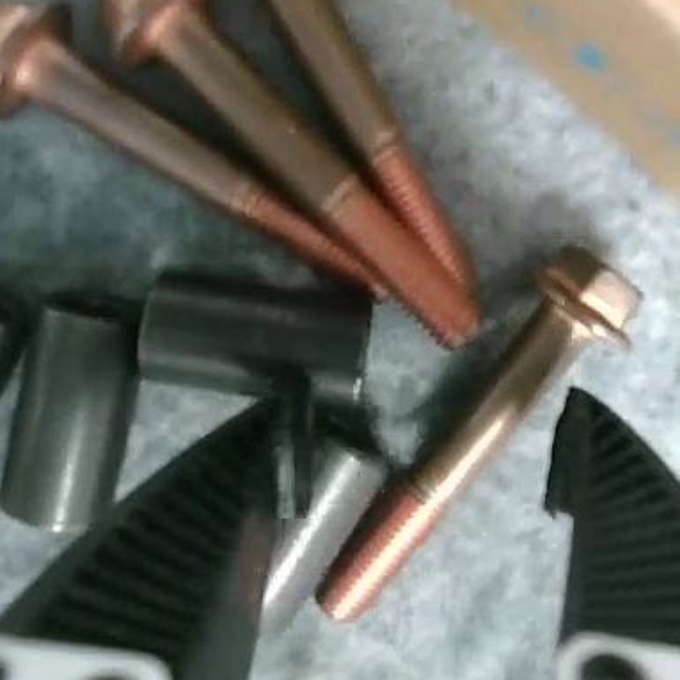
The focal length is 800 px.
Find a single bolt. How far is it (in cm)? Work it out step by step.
Location: (496, 425)
Endpoints: (338, 553), (617, 270)
Span in pixels = √((617 - 338)² + (553 - 270)²) = 397 px
Physical span ≈ 6.5 cm
Depth = focal length × physical span / span in pixels = 800 × 6.5 / 397 = 13.1 cm
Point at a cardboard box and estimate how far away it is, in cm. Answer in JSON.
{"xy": [638, 50], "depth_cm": 9.1}
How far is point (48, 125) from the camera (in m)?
0.130
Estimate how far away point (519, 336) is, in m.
0.128
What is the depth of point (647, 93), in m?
0.100
